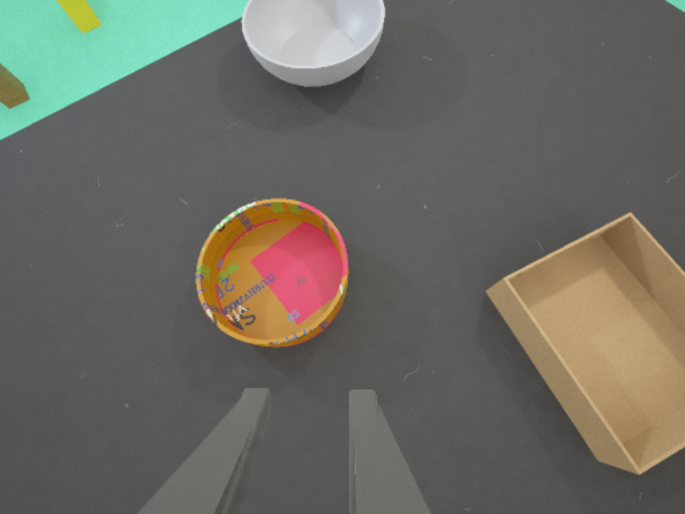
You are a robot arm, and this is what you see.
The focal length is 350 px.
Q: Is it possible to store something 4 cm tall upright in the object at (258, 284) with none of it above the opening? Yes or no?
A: no
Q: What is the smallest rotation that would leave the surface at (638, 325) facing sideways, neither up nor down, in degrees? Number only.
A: 90
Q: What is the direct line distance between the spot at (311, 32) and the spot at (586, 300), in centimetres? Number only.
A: 33
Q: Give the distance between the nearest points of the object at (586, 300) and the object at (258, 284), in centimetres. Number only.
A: 10
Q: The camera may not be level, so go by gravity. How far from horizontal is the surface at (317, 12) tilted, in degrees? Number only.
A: 43
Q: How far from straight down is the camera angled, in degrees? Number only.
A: 20
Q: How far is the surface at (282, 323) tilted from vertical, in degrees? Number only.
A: 90
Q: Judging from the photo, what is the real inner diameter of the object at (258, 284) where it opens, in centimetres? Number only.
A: 9
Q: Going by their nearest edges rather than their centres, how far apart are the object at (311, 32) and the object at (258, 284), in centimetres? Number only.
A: 11
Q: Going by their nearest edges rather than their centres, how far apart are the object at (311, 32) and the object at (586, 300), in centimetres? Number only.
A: 20
